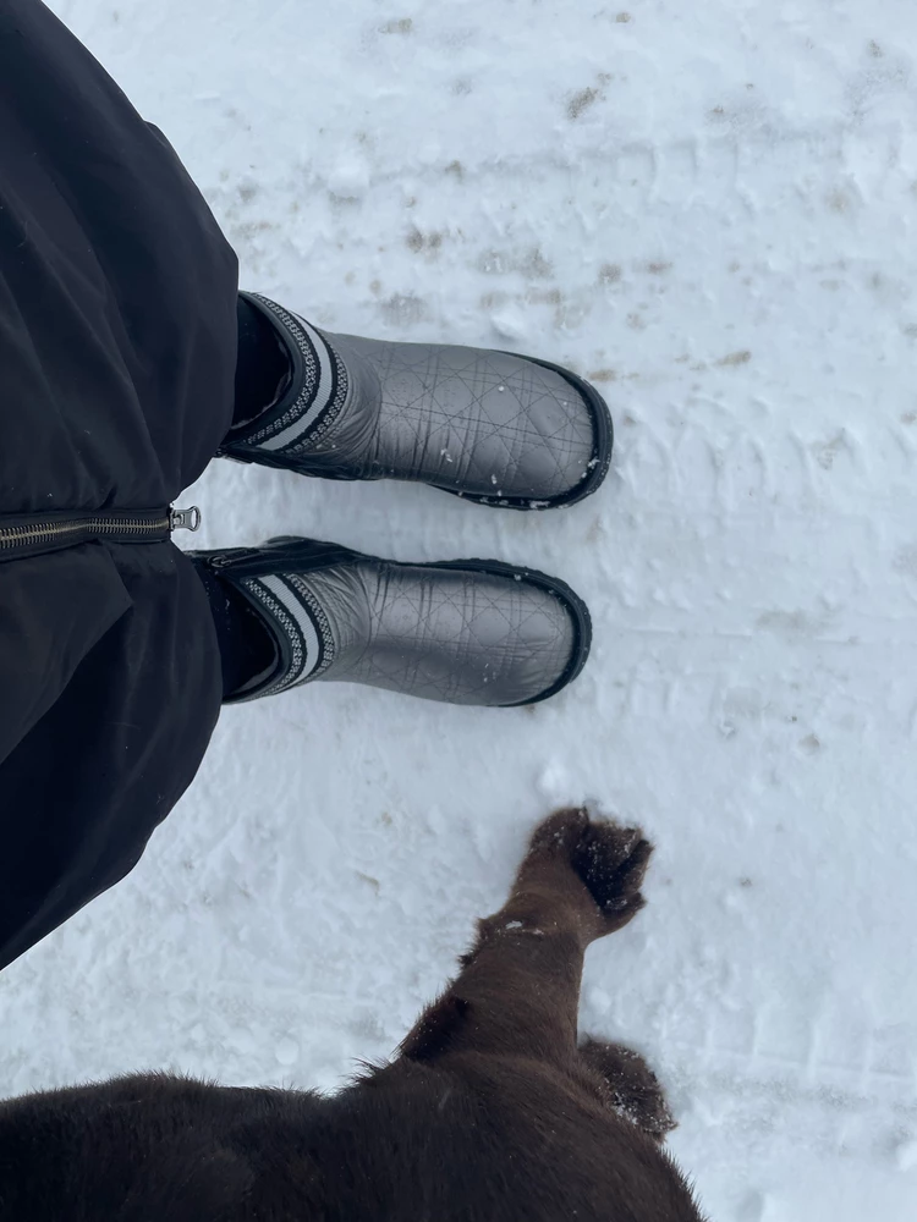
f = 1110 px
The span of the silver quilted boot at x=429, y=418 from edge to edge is 91 mm.
